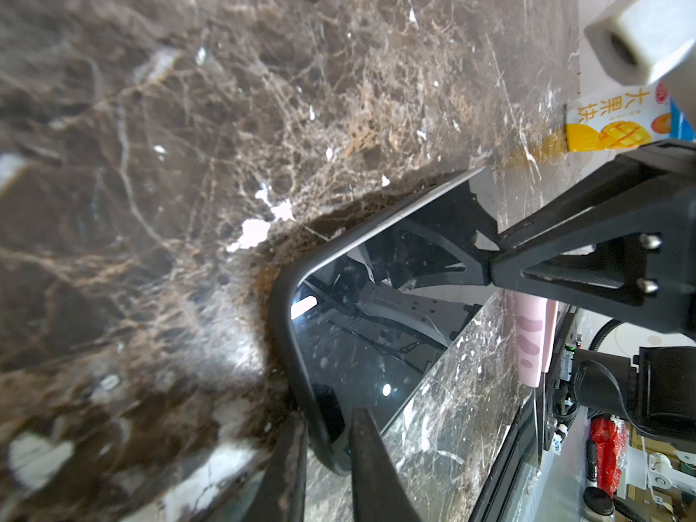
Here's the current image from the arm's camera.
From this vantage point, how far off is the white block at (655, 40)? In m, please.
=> Approximately 0.115 meters.
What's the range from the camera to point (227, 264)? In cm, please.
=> Maybe 7.9 centimeters.
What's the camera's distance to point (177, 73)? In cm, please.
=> It's roughly 6.8 centimeters from the lens.
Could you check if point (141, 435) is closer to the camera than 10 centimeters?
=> Yep.
